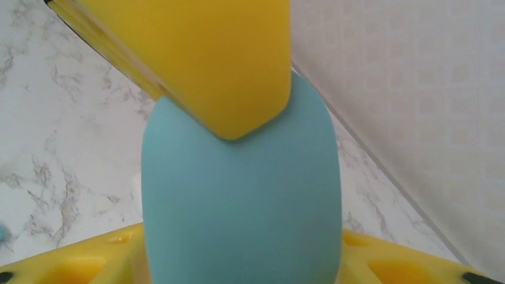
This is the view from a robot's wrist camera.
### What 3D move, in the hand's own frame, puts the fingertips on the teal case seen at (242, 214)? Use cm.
0.0 cm to the right / 2.5 cm up / 1.8 cm back

